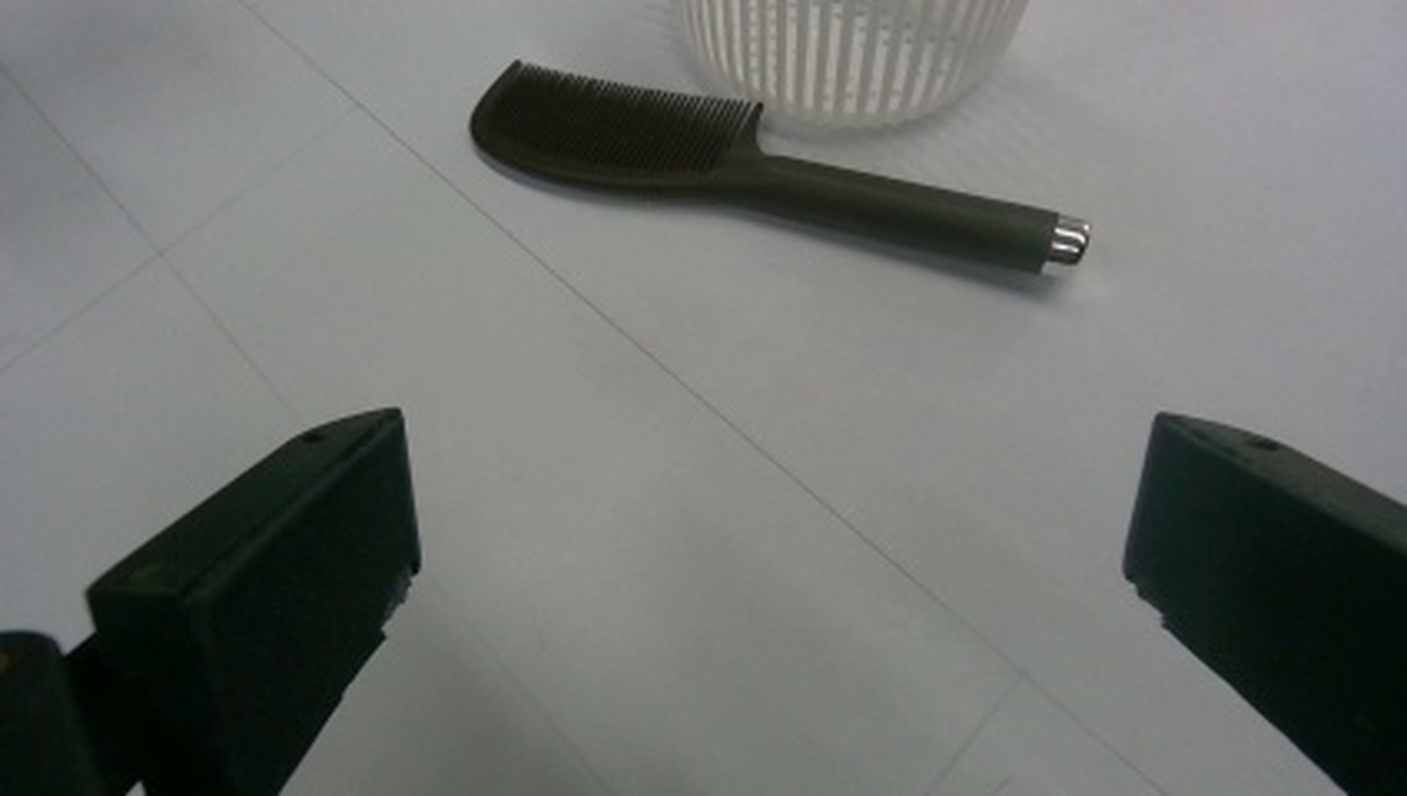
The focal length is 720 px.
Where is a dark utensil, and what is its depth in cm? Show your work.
Location: (592, 134)
Edges: (480, 108), (1086, 224)
Apparent span = sqrt((1086 - 480)^2 + (224 - 108)^2) = 617 px
Actual span: about 21.3 cm
Depth = focal length * actual span / apparent span = 720 * 21.3 / 617 = 24.9 cm
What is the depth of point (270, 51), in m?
0.302
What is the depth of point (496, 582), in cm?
20.4
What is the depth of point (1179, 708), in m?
0.174
